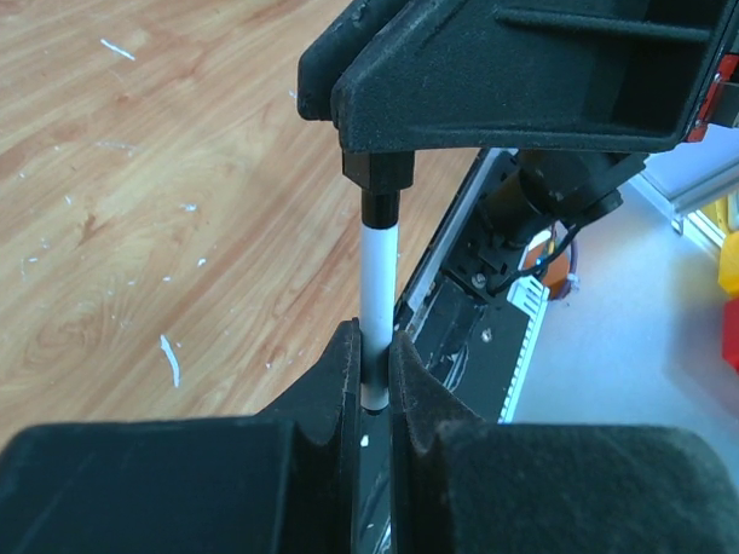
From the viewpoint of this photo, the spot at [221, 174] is 365 millimetres away.
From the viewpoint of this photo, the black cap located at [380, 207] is 106 millimetres away.
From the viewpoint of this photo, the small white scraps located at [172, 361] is 296 millimetres away.
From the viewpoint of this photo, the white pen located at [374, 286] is 127 millimetres away.
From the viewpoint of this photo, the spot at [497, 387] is 401 millimetres away.
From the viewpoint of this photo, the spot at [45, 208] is 297 millimetres away.
